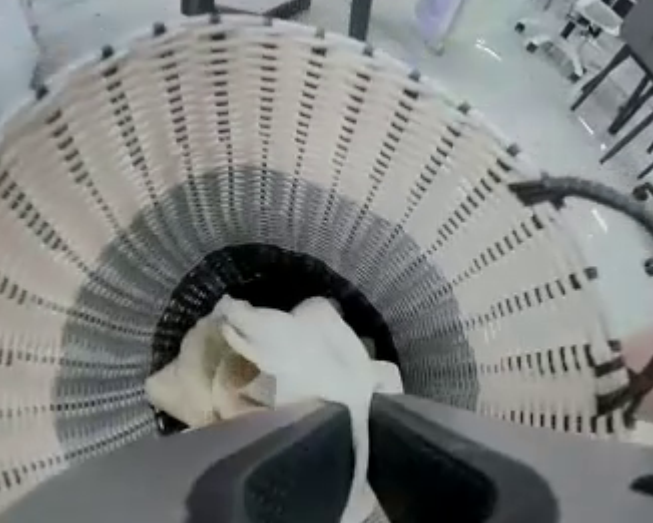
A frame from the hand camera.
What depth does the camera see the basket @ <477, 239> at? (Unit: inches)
8.6 inches, roughly.
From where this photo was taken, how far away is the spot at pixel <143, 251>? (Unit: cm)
The spot at pixel <143, 251> sits about 27.8 centimetres away.
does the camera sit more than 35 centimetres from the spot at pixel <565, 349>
No
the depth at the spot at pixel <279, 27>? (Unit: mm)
Roughly 182 millimetres.
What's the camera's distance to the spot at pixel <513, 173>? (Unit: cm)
16.8 centimetres.
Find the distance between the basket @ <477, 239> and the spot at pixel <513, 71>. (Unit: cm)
It comes to 144.9 centimetres.
